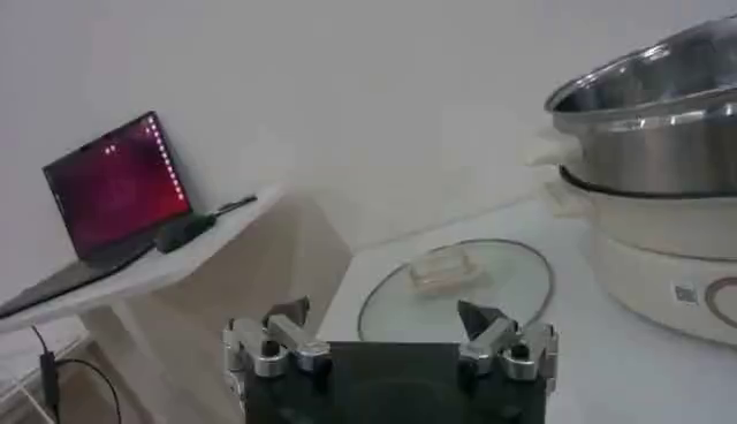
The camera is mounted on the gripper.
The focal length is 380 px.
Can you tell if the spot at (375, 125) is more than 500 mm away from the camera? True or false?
True.
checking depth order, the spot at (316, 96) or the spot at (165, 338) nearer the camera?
The spot at (316, 96).
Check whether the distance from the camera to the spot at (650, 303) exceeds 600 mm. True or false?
False.
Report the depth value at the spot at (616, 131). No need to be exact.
278 mm.
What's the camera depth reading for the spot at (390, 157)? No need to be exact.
764 mm.
